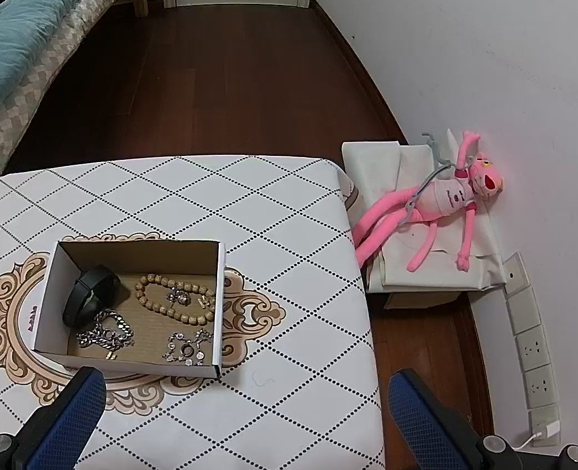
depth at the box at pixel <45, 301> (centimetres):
26.0
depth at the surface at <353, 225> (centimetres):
76.5
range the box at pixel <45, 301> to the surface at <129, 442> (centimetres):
16.4
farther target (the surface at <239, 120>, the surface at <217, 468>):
surface at <239, 120>
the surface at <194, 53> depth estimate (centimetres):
143.2
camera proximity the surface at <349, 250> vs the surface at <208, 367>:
surface at <208, 367>
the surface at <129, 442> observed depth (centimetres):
26.4
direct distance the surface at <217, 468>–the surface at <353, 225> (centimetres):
59.4
